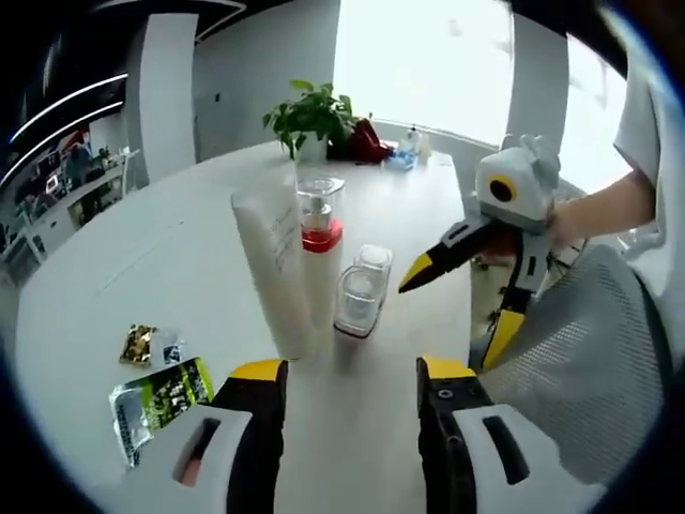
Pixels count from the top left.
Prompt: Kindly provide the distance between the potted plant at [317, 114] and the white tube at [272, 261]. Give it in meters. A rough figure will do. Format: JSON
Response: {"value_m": 0.80}

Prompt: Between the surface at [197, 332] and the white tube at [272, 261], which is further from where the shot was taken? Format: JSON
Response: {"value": "surface at [197, 332]"}

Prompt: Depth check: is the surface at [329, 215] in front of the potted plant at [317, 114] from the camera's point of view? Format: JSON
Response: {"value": true}

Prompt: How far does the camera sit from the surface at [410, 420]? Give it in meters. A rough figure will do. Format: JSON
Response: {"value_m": 0.17}

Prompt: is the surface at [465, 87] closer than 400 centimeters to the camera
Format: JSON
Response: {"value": true}

